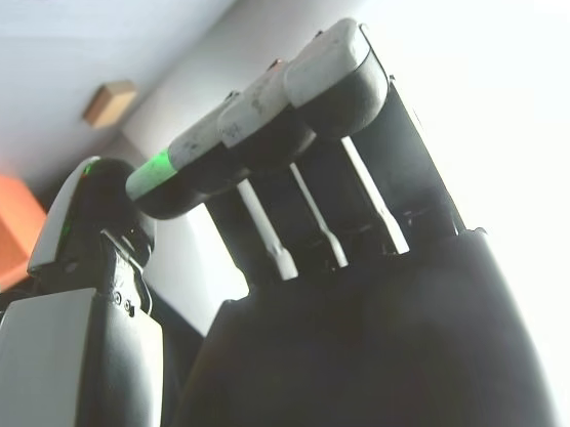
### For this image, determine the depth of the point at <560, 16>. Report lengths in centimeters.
Depth: 33.6 centimeters.

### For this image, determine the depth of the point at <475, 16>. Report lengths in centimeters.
Depth: 36.5 centimeters.

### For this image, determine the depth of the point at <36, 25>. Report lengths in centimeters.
Depth: 24.8 centimeters.

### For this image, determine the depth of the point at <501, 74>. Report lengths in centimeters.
Depth: 37.5 centimeters.

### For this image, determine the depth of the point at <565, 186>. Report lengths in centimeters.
Depth: 38.8 centimeters.

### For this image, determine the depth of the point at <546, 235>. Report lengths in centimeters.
Depth: 41.2 centimeters.

